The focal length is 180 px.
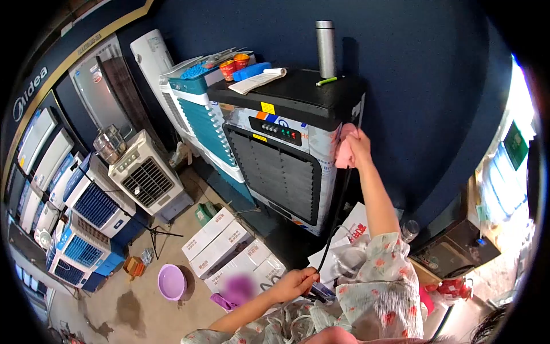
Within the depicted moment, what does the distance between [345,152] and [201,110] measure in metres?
0.799

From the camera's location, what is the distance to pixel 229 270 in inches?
29.41

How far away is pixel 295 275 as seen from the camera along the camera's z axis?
12.99 inches

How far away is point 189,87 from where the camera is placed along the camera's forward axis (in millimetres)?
759

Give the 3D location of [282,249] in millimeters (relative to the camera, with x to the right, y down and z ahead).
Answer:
(84, 569, 1356)

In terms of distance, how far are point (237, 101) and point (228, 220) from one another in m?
0.607

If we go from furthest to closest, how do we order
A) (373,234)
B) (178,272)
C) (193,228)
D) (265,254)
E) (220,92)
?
(193,228) → (178,272) → (265,254) → (220,92) → (373,234)

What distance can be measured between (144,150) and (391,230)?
5.329ft

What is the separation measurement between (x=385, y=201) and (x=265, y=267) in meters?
0.601

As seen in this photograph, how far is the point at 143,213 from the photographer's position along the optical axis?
1.762m

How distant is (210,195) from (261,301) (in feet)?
5.708

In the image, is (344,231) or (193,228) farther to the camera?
(193,228)

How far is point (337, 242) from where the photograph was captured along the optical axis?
738mm

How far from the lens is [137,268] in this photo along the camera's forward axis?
54.09 inches

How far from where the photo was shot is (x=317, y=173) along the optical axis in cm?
60.4

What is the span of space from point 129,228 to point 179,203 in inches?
29.48

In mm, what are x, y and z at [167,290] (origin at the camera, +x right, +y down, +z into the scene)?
(-1010, 1059, 1212)

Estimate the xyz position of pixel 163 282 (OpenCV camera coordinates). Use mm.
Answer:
(-1061, 1003, 1262)

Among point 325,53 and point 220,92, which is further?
point 220,92

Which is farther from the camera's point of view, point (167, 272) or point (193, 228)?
point (193, 228)

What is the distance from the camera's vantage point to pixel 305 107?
1.416 ft

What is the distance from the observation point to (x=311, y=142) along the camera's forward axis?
1.667 ft

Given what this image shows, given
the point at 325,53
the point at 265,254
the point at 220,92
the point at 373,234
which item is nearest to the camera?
the point at 373,234
